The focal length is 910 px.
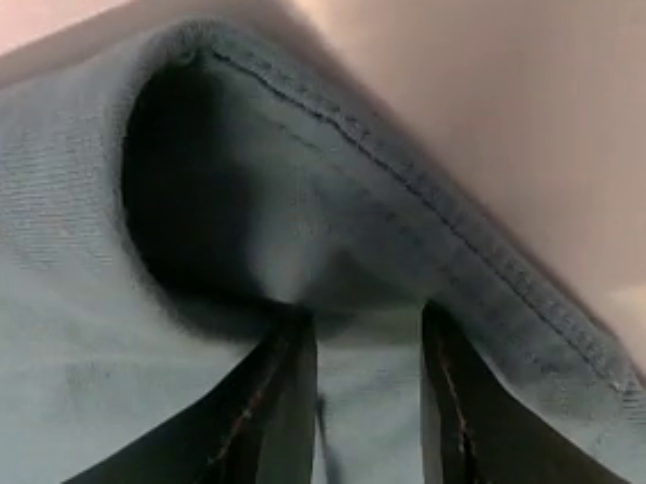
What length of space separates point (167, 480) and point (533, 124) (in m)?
0.071

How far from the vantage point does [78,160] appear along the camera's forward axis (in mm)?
129

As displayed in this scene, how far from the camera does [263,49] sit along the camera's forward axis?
0.119 meters

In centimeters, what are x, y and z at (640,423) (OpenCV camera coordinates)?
(5.5, 3.2, 15.3)

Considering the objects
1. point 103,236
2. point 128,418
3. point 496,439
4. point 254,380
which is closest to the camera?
point 496,439

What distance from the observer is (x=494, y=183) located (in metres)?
0.133

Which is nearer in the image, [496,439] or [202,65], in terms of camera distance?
[496,439]

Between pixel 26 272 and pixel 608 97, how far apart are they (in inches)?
3.64

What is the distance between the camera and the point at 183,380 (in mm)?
167

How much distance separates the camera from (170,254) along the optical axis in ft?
0.492

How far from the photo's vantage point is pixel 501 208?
5.34 inches

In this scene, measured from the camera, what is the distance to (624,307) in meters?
0.145

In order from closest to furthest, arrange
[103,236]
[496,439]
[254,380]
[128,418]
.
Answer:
[496,439] → [254,380] → [103,236] → [128,418]

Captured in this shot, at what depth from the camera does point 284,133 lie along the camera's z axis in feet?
0.413

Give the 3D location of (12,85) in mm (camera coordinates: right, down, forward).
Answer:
(-45, -23, 133)

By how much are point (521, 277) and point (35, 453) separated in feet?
0.360

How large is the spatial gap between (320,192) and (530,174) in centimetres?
3.1

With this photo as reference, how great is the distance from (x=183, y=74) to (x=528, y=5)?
4.6 cm

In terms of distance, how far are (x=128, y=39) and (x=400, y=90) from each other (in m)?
0.037

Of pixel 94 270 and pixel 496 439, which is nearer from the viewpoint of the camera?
pixel 496 439

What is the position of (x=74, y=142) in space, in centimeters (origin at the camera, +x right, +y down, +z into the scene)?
(-3.4, -1.4, 12.8)

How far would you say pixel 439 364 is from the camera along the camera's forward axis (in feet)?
0.391

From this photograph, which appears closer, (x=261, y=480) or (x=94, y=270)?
(x=261, y=480)
